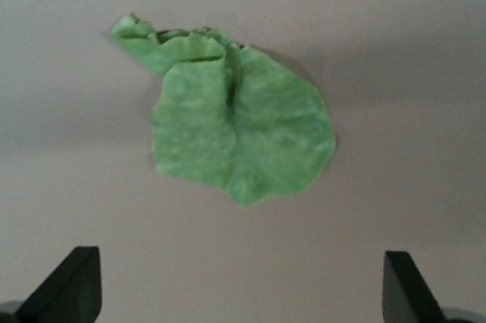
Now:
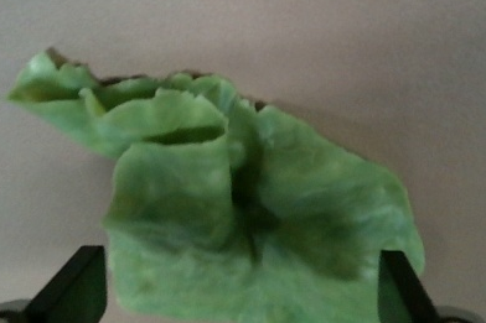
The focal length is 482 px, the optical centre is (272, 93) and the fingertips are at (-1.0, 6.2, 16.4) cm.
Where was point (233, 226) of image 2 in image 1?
[225, 116]
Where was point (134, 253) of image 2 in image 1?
[167, 138]
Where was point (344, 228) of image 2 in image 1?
[288, 119]
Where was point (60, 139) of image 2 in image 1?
[132, 63]
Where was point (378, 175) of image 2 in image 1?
[307, 88]
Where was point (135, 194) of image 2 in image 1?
[172, 96]
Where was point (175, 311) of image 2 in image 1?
[190, 173]
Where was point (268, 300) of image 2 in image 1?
[245, 168]
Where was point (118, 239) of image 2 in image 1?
[158, 130]
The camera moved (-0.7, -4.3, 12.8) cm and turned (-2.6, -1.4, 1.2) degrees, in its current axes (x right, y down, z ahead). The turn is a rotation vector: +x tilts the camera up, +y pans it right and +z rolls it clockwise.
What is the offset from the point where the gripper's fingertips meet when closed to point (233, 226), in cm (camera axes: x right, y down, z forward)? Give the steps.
In image 1: (225, 116)
Lens distortion: small
Corrected for the turn = (225, 116) rotated by (2.6, 1.4, -1.2) degrees = (237, 95)
Shift in y = 95 − 226 = -131 px
Pixels from centre = 95 − 93 = 2 px
Depth = (focal length × move down − pixels from centre × move ahead) ÷ shift = (482 × (-4.3) − 2 × 12.8) ÷ (-131) = (-2072.6 − 25.6) ÷ (-131) = -2098.2 ÷ (-131) = 16.0 cm
Right of the camera = (x − centre x) × depth ÷ focal length = (233 − 272) × 16.0 ÷ 482 = -1.3 cm
Down from the camera = (y − centre y) × depth ÷ focal length = (226 − 93) × 16.0 ÷ 482 = 4.4 cm
Offset = (right, down, depth) − fingertips = (-1.3, 4.4, 16.0) − (-1.0, 6.2, 16.4) = (-0.3, -1.8, -0.4) cm
Would closing now pinch that exact spot? no
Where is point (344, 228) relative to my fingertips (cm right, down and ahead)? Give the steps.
In image 1: (288, 119)
Lens distortion: small
Corrected for the turn = (288, 119) rotated by (2.6, 1.4, -1.2) degrees = (300, 97)
Shift in y = 97 − 228 = -131 px
Pixels from centre = 97 − 93 = 4 px
Depth = (focal length × move down − pixels from centre × move ahead) ÷ shift = (482 × (-4.3) − 4 × 12.8) ÷ (-131) = (-2072.6 − 51.2) ÷ (-131) = -2123.8 ÷ (-131) = 16.2 cm
Right of the camera = (x − centre x) × depth ÷ focal length = (344 − 272) × 16.2 ÷ 482 = 2.4 cm
Down from the camera = (y − centre y) × depth ÷ focal length = (228 − 93) × 16.2 ÷ 482 = 4.5 cm
Offset = (right, down, depth) − fingertips = (2.4, 4.5, 16.2) − (-1.0, 6.2, 16.4) = (3.4, -1.7, -0.2) cm
Would closing now pinch that exact spot? maybe
